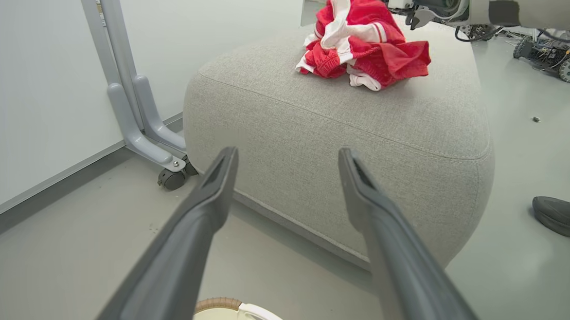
the clothing at (363, 42) depth from viewpoint ... 37.7 centimetres.
estimated 3D distance, the grey wheeled stand at (131, 104) to pixel (447, 161) ... 71.2 centimetres.
the grey wheeled stand at (131, 104) distance to camera ... 64.8 centimetres.
lens-to-pixel (447, 161) distance ... 32.5 centimetres.
the seat at (353, 134) distance from viewpoint ... 35.6 centimetres.
sensor-to-pixel (178, 14) distance ... 66.4 centimetres.
